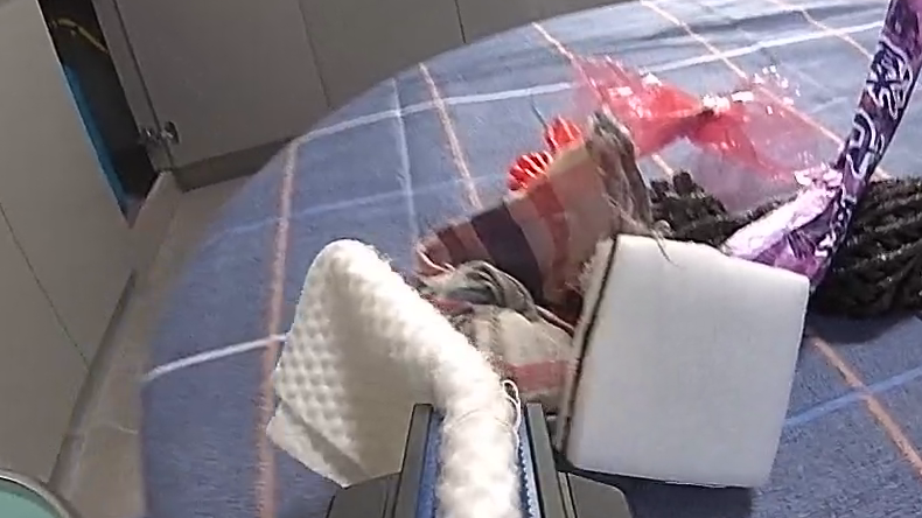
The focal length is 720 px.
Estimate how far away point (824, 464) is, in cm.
17.7
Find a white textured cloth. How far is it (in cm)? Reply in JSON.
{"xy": [391, 371], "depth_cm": 13.9}
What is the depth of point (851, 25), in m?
0.436
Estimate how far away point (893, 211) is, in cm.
21.0
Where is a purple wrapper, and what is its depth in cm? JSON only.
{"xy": [881, 138], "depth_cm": 21.3}
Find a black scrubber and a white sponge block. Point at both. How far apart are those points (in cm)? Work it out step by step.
Black scrubber: pixel (881, 243), depth ≈ 20.8 cm
White sponge block: pixel (689, 377), depth ≈ 16.4 cm
Gap across the image ≈ 8.8 cm
Depth gap = 20.8 − 16.4 = 4.4 cm
Distance = √(gap across the image² + depth gap²) = √(8.8² + 4.4²) = 9.8 cm
